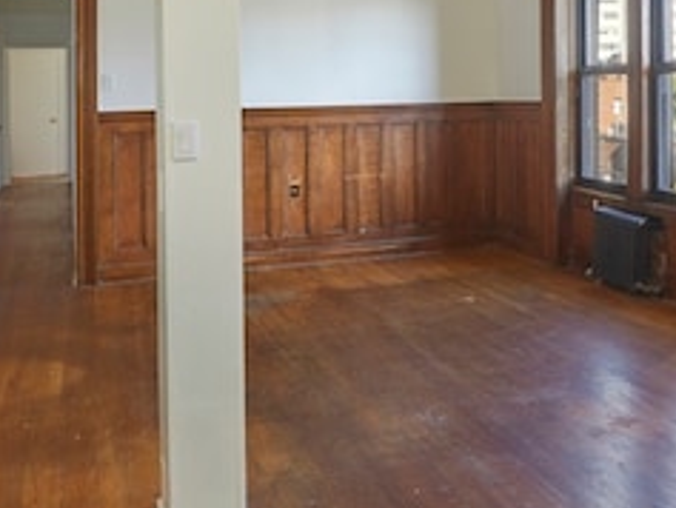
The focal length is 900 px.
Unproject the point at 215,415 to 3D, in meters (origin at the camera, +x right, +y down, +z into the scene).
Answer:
(-0.34, 0.45, 2.69)

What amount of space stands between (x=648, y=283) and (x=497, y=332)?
1.19 m

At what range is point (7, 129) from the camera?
41.4ft

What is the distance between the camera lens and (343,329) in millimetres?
4791

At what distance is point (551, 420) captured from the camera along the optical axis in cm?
343

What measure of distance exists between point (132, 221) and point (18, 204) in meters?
4.74

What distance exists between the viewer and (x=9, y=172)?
13.0 meters

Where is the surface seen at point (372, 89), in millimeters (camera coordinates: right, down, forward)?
(272, -1254, 6750)

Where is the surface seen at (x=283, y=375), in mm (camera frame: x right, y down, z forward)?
(-223, 520, 4094)

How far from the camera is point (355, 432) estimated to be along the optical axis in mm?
3397

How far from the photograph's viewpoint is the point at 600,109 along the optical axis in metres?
5.89

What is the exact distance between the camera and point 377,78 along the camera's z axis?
22.1 feet

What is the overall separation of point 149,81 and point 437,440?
12.5 ft

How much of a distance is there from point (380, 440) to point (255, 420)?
53 cm

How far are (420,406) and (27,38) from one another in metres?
9.50

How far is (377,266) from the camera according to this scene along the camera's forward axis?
6430 mm

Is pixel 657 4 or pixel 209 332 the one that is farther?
pixel 657 4

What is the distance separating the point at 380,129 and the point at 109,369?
3191 mm

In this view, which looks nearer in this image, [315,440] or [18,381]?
[315,440]

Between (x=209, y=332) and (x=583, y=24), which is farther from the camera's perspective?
(x=583, y=24)

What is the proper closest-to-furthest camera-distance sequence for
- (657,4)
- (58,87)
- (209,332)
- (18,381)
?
1. (209,332)
2. (18,381)
3. (657,4)
4. (58,87)

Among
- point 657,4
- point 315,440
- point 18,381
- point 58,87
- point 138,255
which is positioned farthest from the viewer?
point 58,87

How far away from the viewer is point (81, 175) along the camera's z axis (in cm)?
609
